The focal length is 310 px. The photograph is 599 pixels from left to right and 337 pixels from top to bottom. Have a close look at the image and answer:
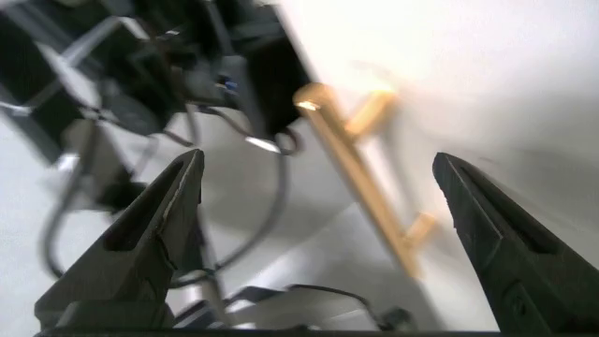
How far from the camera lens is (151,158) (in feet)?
2.24

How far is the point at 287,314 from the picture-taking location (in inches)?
26.82
